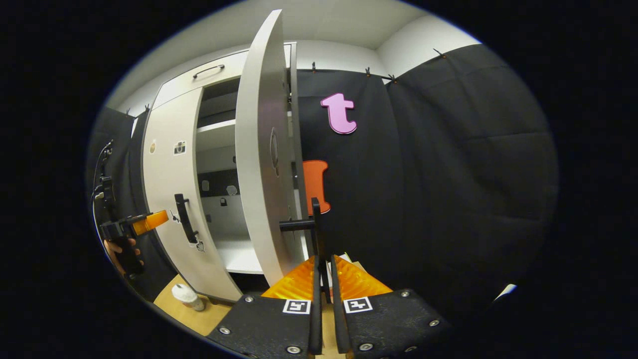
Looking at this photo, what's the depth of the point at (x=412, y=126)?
85.7 centimeters
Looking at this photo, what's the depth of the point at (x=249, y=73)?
6.3 centimeters
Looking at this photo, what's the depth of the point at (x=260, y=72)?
6.4 centimeters
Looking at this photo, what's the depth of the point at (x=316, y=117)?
81.0 centimeters
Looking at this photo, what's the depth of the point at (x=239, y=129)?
6.8 centimeters
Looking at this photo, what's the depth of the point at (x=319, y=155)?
81.3 centimeters
